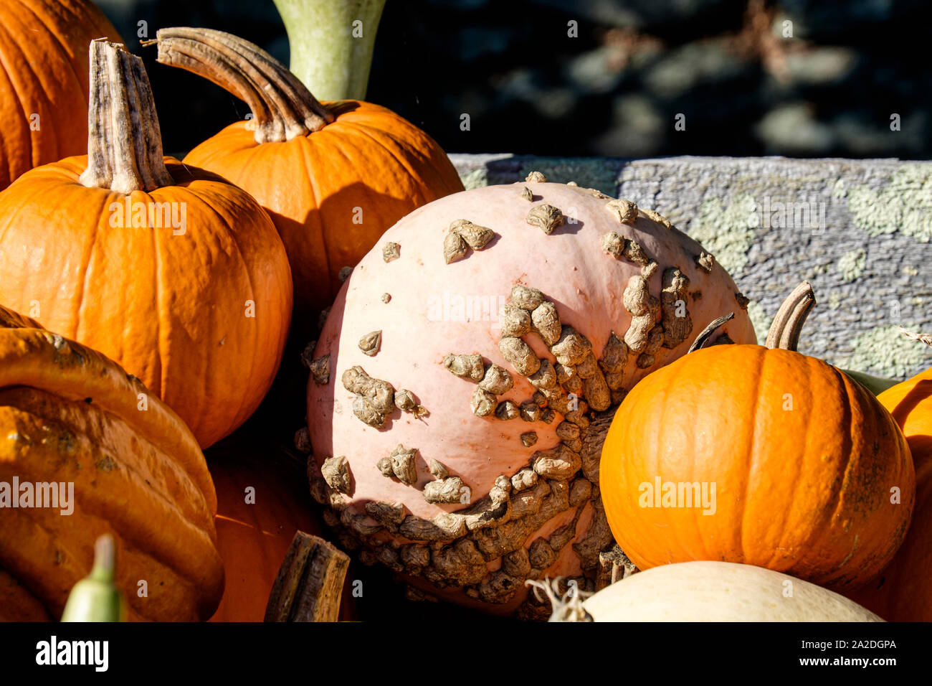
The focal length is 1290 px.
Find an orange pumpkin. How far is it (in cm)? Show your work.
Location: (310, 162)
Edge pixels: (176, 28), (382, 232)
Size in pixels = √((382 − 176)² + (232 − 28)²) = 290 px
True size ≈ 20.3 cm
Depth = focal length × true size ÷ size in pixels = 1290 × 20.3 ÷ 290 = 90.3 cm
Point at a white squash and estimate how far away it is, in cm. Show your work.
Location: (708, 598)
Edge pixels: (538, 586), (882, 620)
Size in pixels = √((882 − 538)² + (620 − 586)²) = 346 px
True size ≈ 16.6 cm
Depth = focal length × true size ÷ size in pixels = 1290 × 16.6 ÷ 346 = 61.9 cm
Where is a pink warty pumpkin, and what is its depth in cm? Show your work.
Location: (497, 382)
Edge pixels: (371, 561), (624, 202)
Size in pixels = √((624 − 371)² + (561 − 202)²) = 439 px
True size ≈ 25.9 cm
Depth = focal length × true size ÷ size in pixels = 1290 × 25.9 ÷ 439 = 76.1 cm
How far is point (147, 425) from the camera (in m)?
0.68
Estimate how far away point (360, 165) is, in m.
0.90
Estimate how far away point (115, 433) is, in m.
0.65
